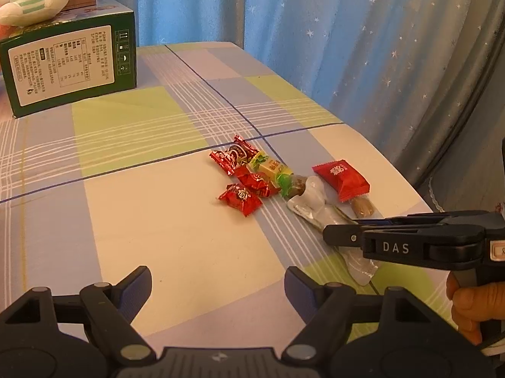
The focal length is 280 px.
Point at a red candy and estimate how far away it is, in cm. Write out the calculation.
Position in the image: (250, 180)
Opposite edges: (235, 170), (274, 194)
Apparent size = sqrt((274 - 235)^2 + (194 - 170)^2) = 46 px
True size: about 4.7 cm
Depth = focal length * true size / apparent size = 280 * 4.7 / 46 = 28.6 cm
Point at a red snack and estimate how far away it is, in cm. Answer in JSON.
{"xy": [341, 175], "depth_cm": 28.7}
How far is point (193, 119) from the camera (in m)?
0.362
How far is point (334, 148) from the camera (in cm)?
36.1
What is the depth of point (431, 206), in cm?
97.4
